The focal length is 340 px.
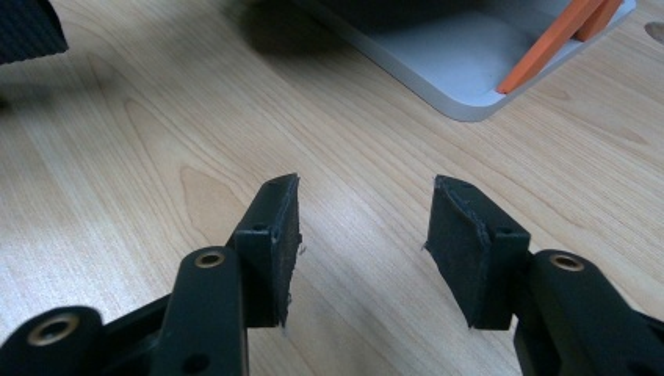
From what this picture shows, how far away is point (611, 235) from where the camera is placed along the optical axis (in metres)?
0.165

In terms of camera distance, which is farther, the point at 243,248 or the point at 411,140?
the point at 411,140

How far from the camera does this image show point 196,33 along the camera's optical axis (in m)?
0.220

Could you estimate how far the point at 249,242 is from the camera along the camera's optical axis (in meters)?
0.070

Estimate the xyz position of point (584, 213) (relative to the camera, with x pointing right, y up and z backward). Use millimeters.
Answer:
(128, -13, -170)

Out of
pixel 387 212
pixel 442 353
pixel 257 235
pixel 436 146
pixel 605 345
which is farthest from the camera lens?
pixel 436 146

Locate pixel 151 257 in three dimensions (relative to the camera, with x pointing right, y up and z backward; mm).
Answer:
(-72, -28, -135)

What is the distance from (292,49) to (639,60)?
270mm

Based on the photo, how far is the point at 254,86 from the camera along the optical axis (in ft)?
0.648

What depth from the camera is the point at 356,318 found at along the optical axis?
13.0 centimetres

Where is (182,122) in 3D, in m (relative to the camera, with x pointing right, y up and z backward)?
(-0.078, 0.034, -0.177)

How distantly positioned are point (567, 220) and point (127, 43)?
0.878 ft

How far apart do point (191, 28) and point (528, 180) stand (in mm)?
225

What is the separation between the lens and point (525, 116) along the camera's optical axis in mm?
209

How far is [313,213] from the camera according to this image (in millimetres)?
155

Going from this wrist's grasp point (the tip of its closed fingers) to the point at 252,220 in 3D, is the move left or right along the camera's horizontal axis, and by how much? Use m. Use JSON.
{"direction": "left", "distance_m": 0.026}

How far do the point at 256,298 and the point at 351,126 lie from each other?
131mm

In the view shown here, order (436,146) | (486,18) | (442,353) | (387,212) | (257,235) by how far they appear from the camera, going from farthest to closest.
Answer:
1. (486,18)
2. (436,146)
3. (387,212)
4. (442,353)
5. (257,235)

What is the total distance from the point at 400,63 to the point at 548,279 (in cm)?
17.4

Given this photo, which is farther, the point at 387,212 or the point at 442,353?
the point at 387,212

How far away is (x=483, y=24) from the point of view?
250 millimetres

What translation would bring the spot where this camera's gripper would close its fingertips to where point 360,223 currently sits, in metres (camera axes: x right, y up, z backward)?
(0.005, -0.010, -0.042)

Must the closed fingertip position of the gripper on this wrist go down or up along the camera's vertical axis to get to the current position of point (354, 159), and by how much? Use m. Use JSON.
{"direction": "up", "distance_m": 0.021}

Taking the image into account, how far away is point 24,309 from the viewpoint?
0.394 ft

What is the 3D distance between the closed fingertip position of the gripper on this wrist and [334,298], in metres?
0.043

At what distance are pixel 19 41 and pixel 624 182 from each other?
12.26 inches

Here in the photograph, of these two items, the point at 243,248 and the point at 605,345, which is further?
the point at 243,248
